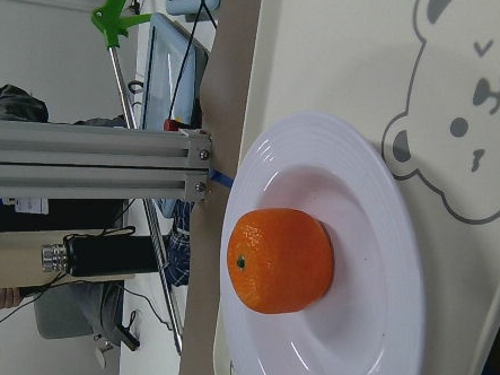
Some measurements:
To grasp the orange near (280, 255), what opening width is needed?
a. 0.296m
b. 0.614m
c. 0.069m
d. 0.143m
c

